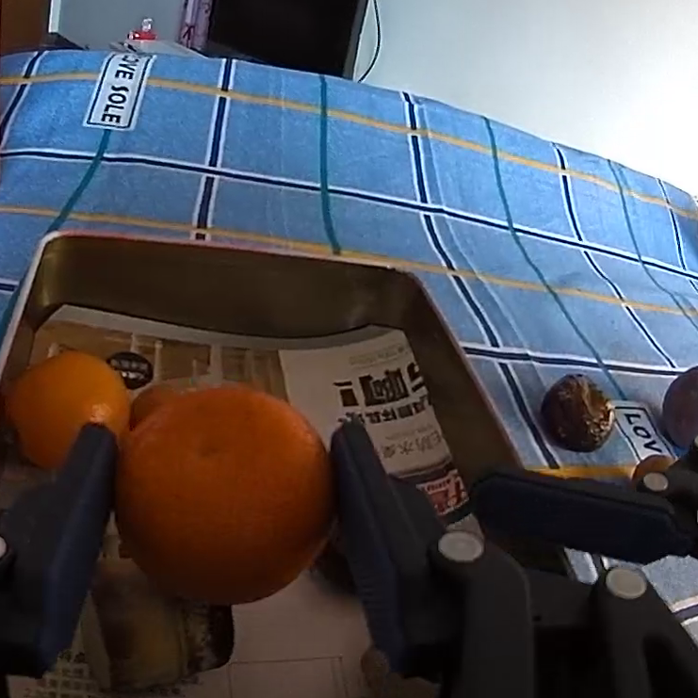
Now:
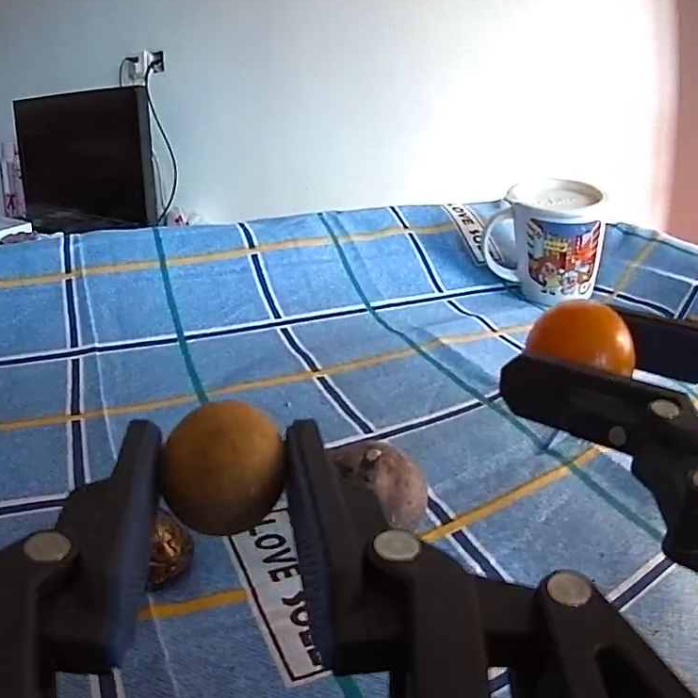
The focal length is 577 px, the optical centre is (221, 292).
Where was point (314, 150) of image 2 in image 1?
[522, 83]
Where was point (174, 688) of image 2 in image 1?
hidden
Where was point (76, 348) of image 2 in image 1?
[426, 204]
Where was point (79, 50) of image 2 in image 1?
out of view
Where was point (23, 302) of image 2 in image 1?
[372, 143]
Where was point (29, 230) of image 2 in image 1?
hidden
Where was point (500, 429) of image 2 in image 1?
out of view
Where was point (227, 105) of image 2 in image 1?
[448, 11]
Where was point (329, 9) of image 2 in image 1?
out of view
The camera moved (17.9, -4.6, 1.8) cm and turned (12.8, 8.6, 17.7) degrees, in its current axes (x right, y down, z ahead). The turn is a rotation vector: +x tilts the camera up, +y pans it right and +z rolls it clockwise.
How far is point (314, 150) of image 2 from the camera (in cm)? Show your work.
In image 1: (522, 83)
Lens distortion: too large to triangulate
Depth ≈ 147.1 cm
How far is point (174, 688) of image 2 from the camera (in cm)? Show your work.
In image 1: hidden, so can't triangulate
Depth ≈ 16.0 cm
